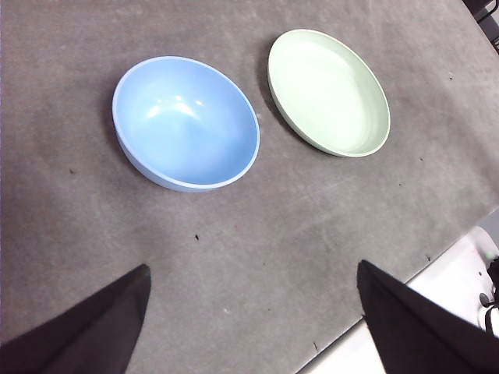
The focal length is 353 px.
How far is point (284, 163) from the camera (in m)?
0.426
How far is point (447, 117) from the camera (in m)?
0.642
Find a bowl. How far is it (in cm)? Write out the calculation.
Pixel: (185, 122)
Edges: (113, 124), (258, 124)
Span in the image = 258 − 113 = 145 px
Actual span ≈ 14.2 cm
Depth = focal length × actual span ÷ span in the image = 353 × 14.2 ÷ 145 = 34.6 cm
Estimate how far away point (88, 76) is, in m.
0.354
